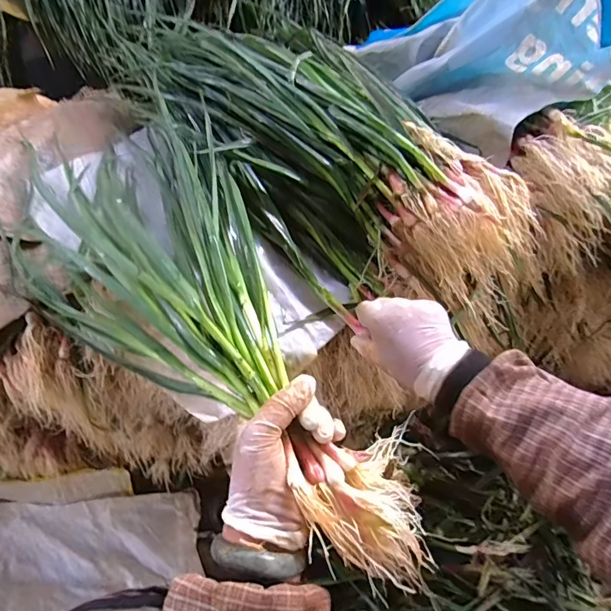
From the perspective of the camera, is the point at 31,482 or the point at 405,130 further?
the point at 31,482

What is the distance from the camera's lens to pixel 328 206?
55.1 centimetres

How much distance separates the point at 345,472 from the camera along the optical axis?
33.4cm

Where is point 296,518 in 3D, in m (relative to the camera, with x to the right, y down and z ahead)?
(-0.007, 0.155, 0.317)

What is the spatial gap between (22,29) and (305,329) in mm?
997

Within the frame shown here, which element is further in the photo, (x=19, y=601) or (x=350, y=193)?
(x=19, y=601)

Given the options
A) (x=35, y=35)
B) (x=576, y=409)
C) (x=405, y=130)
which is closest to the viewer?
(x=576, y=409)

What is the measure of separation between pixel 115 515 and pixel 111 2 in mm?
1074

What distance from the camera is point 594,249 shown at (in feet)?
1.736

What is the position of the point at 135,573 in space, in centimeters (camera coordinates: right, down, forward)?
(-26.4, 41.6, 67.3)

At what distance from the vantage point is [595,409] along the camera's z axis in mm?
333

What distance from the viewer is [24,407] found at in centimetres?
54.2

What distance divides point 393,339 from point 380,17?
1.043 m

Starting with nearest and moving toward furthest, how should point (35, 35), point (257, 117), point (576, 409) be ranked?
point (576, 409)
point (257, 117)
point (35, 35)

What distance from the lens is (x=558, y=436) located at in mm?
329

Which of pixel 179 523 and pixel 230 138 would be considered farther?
pixel 179 523

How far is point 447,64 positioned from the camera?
0.633 m

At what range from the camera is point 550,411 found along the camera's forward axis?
340mm

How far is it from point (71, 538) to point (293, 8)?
1.150 metres

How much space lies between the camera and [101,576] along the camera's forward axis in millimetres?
671

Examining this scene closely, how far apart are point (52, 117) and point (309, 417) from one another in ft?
2.437

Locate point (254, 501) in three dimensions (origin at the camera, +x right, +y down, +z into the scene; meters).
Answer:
(-0.037, 0.141, 0.312)

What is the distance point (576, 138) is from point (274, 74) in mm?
386
